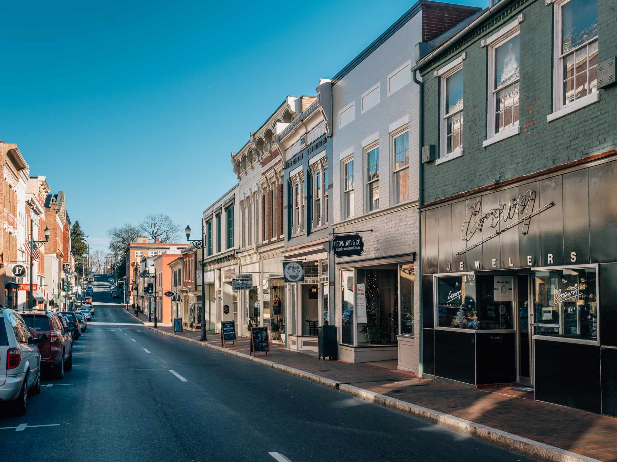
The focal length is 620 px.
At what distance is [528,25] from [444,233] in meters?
4.64

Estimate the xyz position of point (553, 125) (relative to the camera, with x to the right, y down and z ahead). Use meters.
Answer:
(4.18, -1.80, 10.61)

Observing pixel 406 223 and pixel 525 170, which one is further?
pixel 406 223

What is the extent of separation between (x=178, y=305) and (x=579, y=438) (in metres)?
57.5

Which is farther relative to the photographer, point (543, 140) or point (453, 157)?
point (453, 157)

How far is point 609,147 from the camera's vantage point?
934 cm

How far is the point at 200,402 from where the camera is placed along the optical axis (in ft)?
37.2

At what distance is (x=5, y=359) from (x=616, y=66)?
10218 millimetres

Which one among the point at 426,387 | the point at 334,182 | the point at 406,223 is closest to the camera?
the point at 426,387

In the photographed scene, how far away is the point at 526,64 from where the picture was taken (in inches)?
451

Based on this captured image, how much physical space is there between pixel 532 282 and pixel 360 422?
14.6 feet

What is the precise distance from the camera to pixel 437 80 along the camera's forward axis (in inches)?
576

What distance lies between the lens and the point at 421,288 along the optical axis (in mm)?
14705

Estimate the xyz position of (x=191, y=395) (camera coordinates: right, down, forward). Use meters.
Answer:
(-2.31, 3.24, 12.18)

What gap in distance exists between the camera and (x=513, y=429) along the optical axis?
8276 mm

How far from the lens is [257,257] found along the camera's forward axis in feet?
102

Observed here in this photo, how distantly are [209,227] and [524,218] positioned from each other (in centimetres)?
3622

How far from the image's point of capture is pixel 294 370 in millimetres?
16499

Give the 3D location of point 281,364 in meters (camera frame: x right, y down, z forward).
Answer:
(-0.80, 3.91, 18.15)

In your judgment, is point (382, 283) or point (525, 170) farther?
point (382, 283)

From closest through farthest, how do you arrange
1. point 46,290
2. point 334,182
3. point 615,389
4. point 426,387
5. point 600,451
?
point 600,451 < point 615,389 < point 426,387 < point 334,182 < point 46,290

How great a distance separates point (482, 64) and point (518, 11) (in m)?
1.40

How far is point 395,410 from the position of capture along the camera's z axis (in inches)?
420
